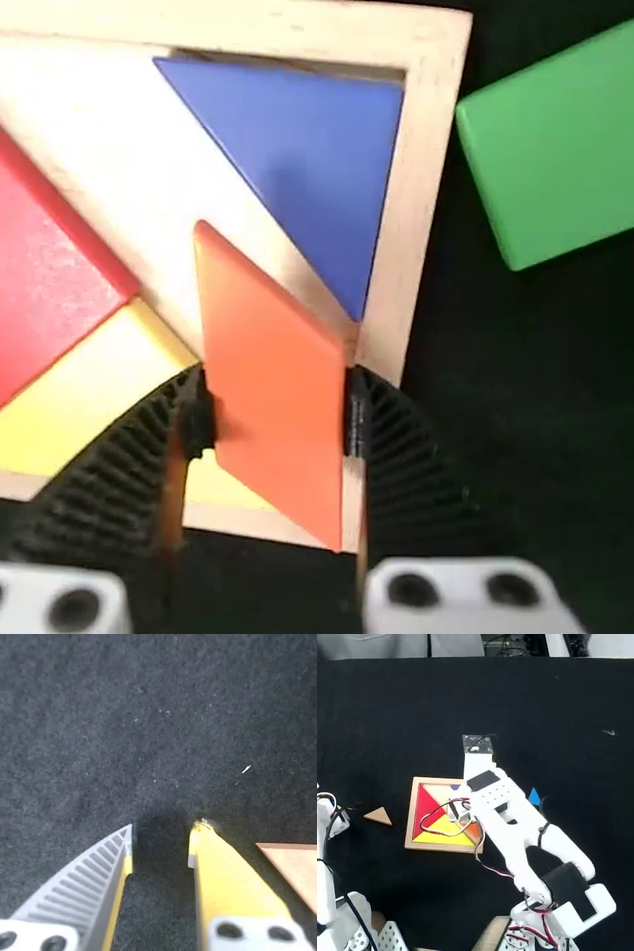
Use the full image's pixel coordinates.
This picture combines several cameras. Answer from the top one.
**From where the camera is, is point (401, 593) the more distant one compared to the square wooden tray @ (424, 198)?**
No

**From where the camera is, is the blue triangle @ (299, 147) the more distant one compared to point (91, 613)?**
Yes

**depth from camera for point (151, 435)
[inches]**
4.1 inches

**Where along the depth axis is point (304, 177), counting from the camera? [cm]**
11.9 centimeters

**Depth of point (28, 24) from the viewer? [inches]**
4.5 inches

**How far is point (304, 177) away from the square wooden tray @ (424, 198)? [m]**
0.024 meters

